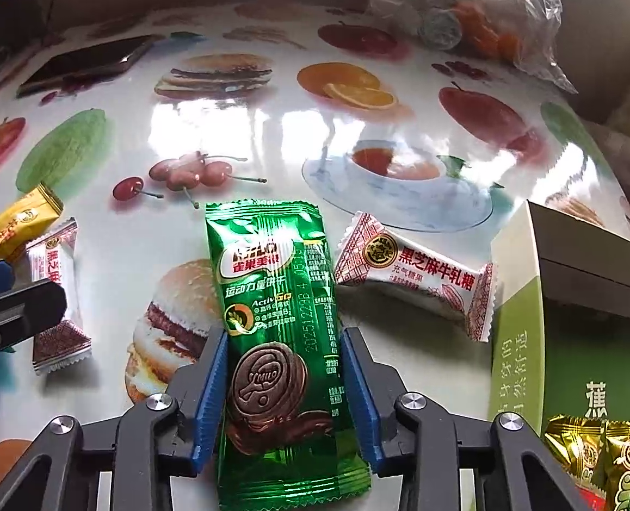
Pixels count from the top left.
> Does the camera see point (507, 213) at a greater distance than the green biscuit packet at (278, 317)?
yes
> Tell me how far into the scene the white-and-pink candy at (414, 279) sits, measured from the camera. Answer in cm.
approximately 13 centimeters
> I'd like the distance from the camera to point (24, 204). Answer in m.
approximately 0.14 meters
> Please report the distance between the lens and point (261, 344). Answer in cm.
approximately 11 centimeters
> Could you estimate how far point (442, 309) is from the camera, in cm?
approximately 13 centimeters
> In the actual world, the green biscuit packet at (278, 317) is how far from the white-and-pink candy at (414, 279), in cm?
approximately 5 centimeters
